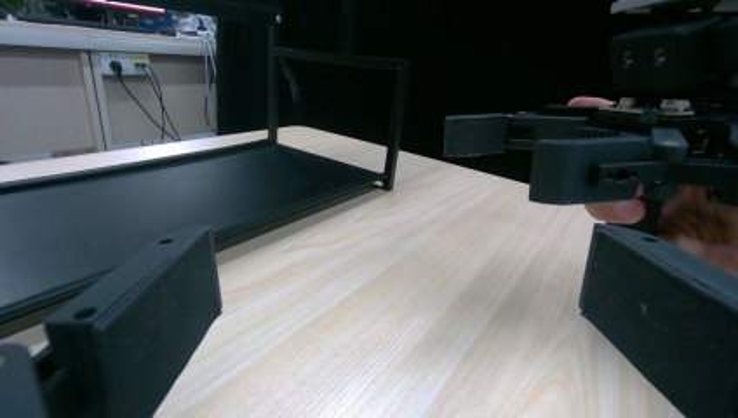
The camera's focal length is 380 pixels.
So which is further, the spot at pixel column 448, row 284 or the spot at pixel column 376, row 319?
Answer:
the spot at pixel column 448, row 284
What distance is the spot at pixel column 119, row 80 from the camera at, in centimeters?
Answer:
~142.4cm
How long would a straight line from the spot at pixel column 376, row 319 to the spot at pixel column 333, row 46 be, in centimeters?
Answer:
~121.4cm
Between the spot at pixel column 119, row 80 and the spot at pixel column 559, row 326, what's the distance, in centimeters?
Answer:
~169.5cm
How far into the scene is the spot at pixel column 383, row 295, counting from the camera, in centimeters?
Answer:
~24.7cm
